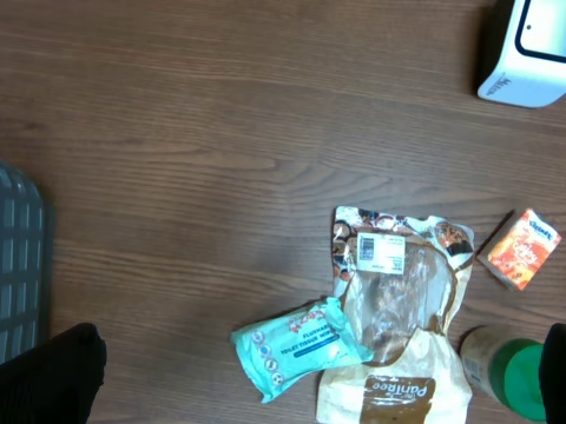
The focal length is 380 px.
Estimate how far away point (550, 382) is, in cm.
8.8
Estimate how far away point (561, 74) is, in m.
0.39
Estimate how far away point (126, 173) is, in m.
0.41
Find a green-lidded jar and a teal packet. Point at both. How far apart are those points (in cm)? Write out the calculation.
Green-lidded jar: at (501, 355), depth ≈ 34.6 cm
Teal packet: at (294, 345), depth ≈ 37.4 cm
Difference in the image plane ≈ 18.9 cm
Depth difference = 37.4 - 34.6 = 2.8 cm
Straight-line distance = √(difference in the image plane² + depth difference²) = √(18.9² + 2.8²) = 19.1 cm
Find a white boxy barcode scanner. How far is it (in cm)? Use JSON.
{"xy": [538, 35], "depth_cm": 38.3}
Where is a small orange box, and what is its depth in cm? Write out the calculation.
Position in the image: (514, 254)
Edge pixels: (496, 276), (544, 222)
Size in pixels = √((544 - 496)² + (276 - 222)²) = 72 px
Physical size ≈ 7.7 cm
Distance = focal length × physical size / size in pixels = 380 × 7.7 / 72 = 40.6 cm
